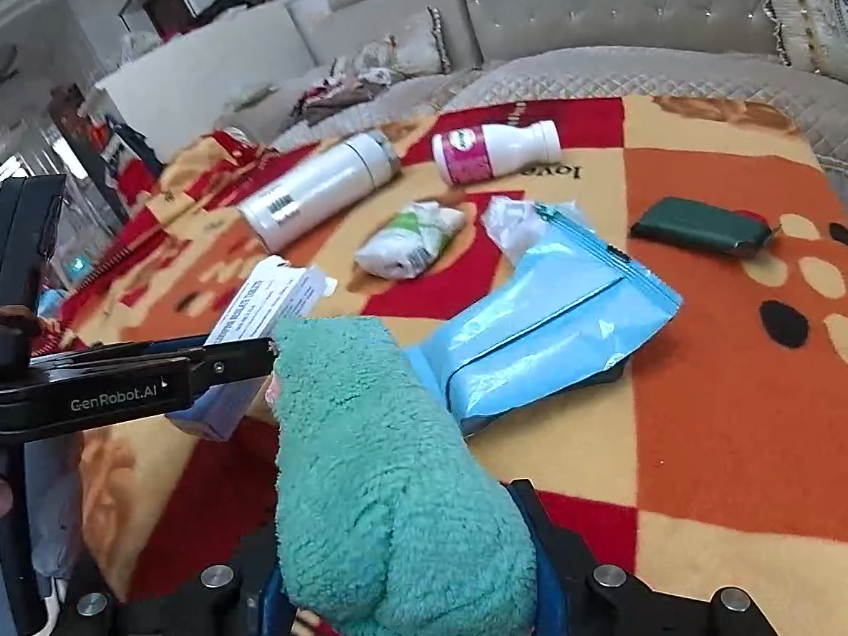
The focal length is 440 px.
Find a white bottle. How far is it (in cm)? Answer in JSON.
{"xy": [469, 156], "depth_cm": 33.6}
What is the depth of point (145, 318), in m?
0.480
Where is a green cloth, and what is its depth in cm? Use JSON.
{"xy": [401, 541], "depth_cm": 7.8}
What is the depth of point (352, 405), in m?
0.103
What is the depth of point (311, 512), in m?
0.082
